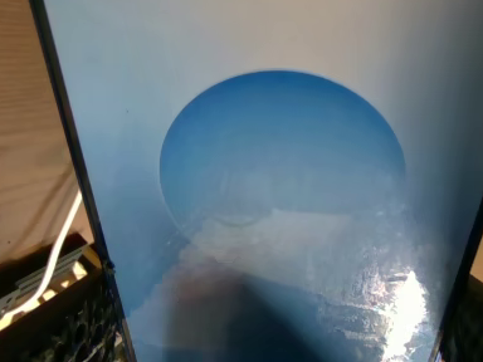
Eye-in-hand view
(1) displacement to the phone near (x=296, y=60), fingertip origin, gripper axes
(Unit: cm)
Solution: 0.3 cm to the right, 5.6 cm up and 0.7 cm back
